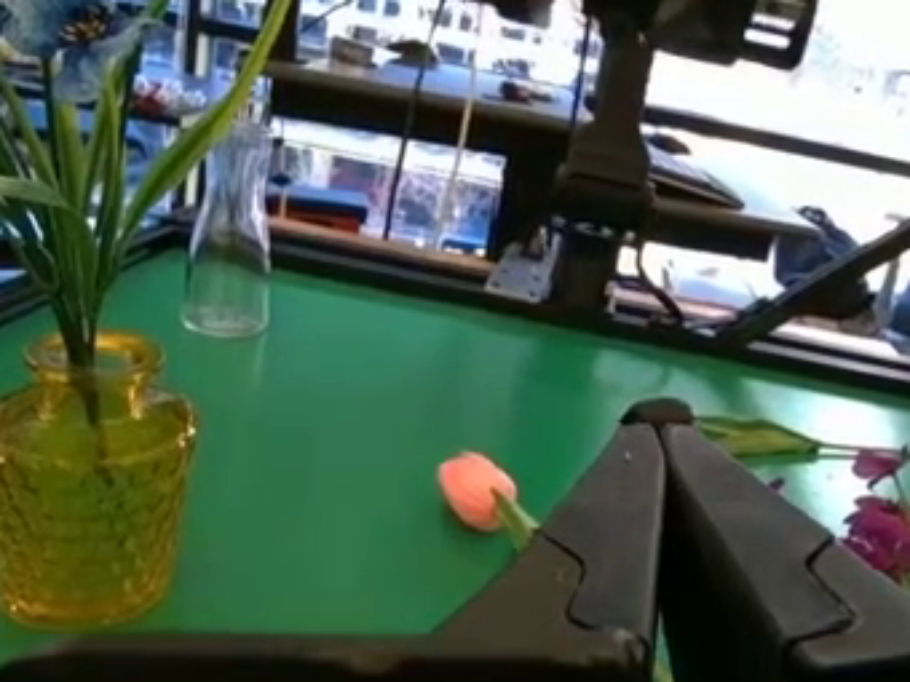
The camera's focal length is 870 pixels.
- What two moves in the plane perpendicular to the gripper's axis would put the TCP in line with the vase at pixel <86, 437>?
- 7.3 inches to the left / 3.5 inches down
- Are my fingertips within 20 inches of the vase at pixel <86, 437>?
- yes
